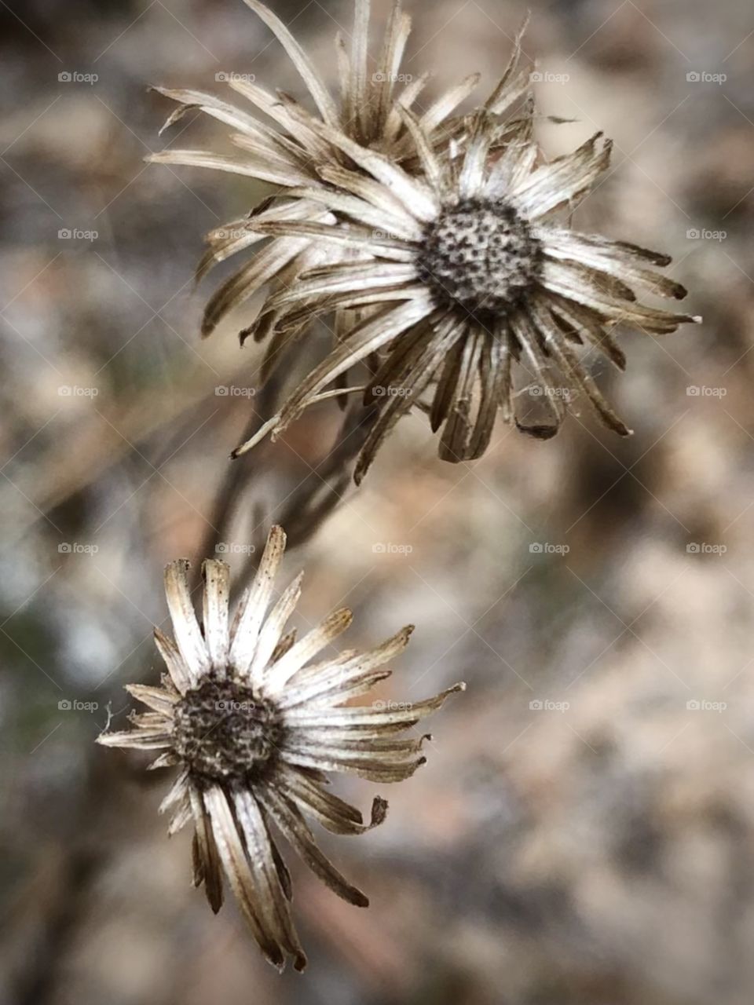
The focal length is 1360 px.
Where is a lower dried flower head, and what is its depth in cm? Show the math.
Location: (266, 741)
Endpoints: (269, 533), (297, 967)
Size in pixels = √((297 − 269)² + (967 − 533)²) = 435 px
Real size ≈ 2.0 cm
Depth = focal length × real size ÷ size in pixels = 1360 × 2.0 ÷ 435 = 6.3 cm
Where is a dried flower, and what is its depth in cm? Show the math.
Location: (470, 283)
Endpoints: (269, 308), (667, 264)
Size in pixels = √((667 − 269)² + (308 − 264)²) = 400 px
Real size ≈ 1.7 cm
Depth = focal length × real size ÷ size in pixels = 1360 × 1.7 ÷ 400 = 5.8 cm
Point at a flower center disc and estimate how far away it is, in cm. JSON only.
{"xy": [480, 257], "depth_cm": 5.9}
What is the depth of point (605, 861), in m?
0.065
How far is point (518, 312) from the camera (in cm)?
5.9
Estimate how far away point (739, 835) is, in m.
0.065
